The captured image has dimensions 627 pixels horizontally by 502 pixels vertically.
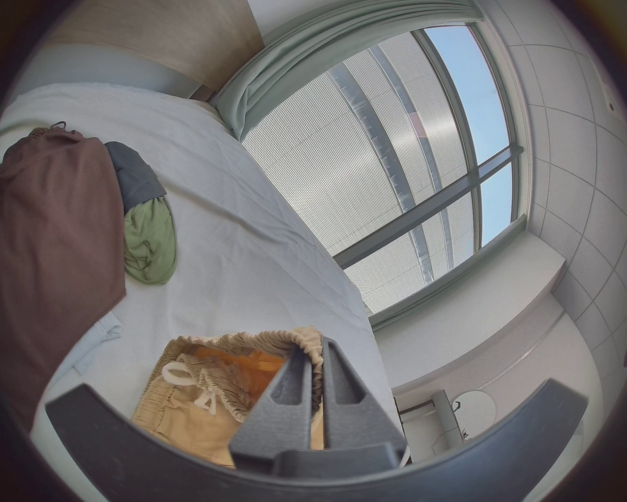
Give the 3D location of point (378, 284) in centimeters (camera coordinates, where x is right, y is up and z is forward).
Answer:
(69.3, -35.0, 170.2)

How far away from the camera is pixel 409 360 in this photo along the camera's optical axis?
4.805 ft

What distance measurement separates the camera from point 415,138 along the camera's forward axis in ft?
3.37

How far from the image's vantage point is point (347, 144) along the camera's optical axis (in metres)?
1.03

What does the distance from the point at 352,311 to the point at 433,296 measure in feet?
4.45

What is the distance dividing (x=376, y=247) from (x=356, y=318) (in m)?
0.67

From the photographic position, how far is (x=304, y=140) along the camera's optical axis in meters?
0.99

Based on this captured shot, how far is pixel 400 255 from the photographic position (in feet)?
4.99

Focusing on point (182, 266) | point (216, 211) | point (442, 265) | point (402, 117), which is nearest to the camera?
point (182, 266)

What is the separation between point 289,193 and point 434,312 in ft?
6.54

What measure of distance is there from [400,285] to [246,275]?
1.82 m

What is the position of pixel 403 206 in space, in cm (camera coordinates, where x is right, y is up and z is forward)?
(81.5, 40.1, 137.4)

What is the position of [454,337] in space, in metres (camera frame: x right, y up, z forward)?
(1.493, -0.913, 1.318)

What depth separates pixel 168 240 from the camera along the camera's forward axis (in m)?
0.22

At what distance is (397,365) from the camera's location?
150.5 cm

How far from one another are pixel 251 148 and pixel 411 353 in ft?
7.84

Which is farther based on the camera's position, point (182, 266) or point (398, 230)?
point (398, 230)

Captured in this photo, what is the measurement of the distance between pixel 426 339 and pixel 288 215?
189.8cm

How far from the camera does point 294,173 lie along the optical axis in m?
1.11

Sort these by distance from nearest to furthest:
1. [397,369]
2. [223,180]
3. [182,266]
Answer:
[182,266]
[223,180]
[397,369]

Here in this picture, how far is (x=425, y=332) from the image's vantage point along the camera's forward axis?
1559 millimetres

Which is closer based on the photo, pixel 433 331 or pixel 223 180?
pixel 223 180

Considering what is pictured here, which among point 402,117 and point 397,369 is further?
point 397,369
